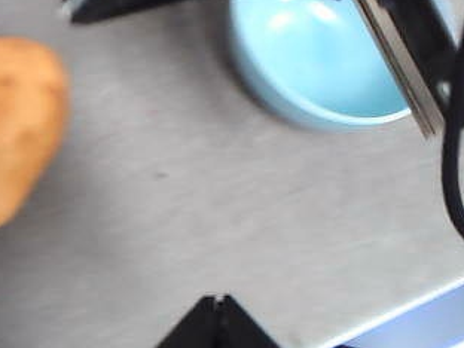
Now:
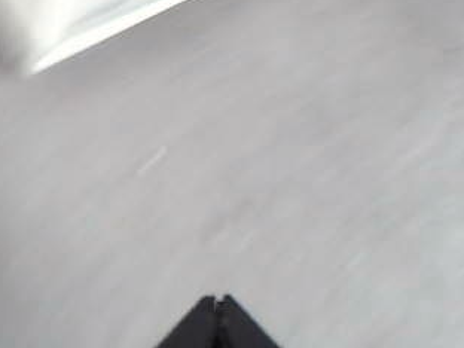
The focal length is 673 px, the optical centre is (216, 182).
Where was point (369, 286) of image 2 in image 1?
out of view
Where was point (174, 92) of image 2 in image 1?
out of view
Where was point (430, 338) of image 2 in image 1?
out of view
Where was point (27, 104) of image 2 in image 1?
out of view
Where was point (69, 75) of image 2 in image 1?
out of view
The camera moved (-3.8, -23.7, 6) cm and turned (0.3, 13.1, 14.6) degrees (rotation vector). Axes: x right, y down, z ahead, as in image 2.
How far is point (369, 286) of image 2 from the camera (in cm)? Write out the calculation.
Same point in image 1: out of view, so can't triangulate
Estimated depth ≈ 42.8 cm
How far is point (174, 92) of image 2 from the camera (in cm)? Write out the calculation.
Same point in image 1: out of view, so can't triangulate
Estimated depth ≈ 42.9 cm
